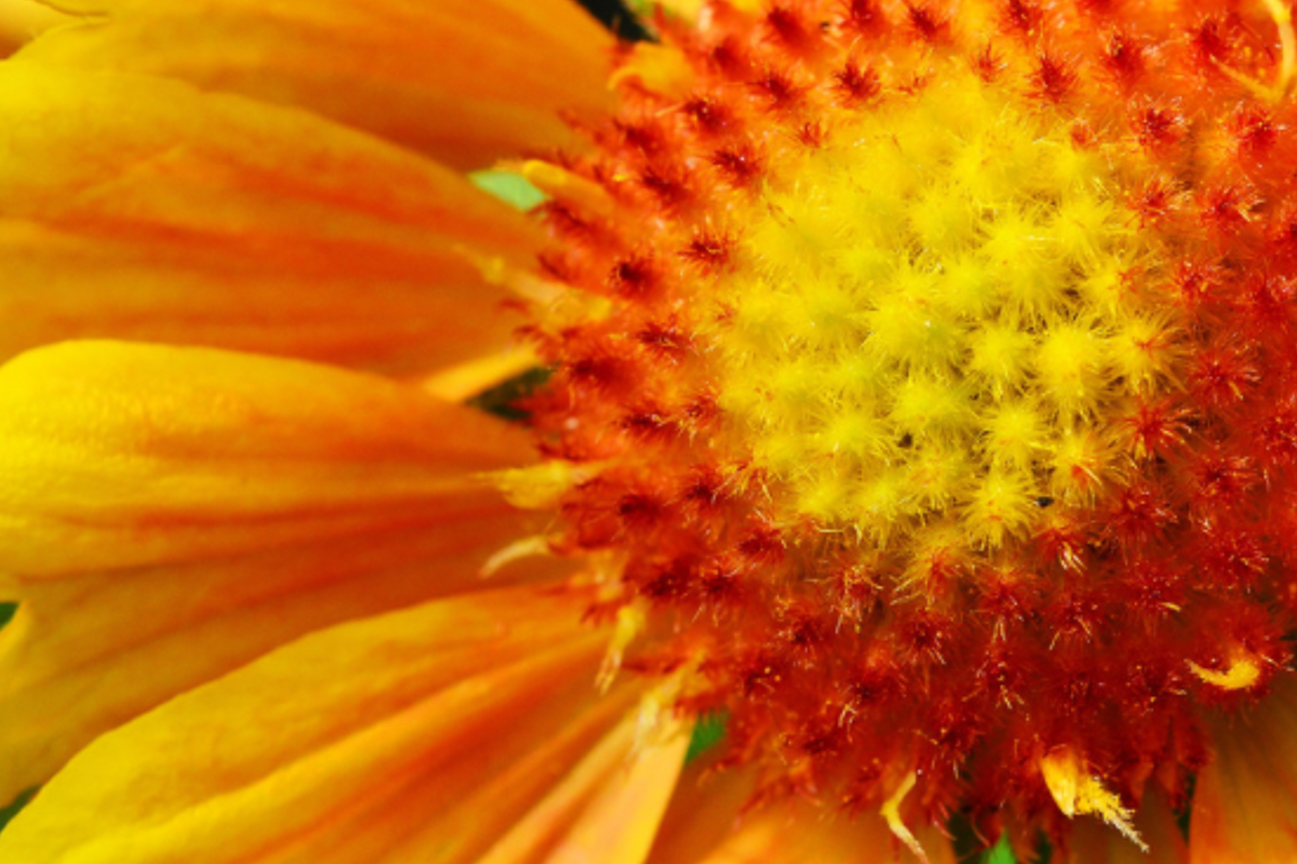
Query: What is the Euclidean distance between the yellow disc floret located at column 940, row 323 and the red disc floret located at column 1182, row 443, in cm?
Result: 0.8 cm
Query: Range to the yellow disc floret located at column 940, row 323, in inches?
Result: 5.4 in
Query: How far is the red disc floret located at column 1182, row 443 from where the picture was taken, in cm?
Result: 13.6 cm
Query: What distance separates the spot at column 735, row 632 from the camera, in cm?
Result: 13.9 cm
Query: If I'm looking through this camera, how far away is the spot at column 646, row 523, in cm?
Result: 14.0 cm
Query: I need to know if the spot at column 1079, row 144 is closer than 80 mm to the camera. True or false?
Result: false
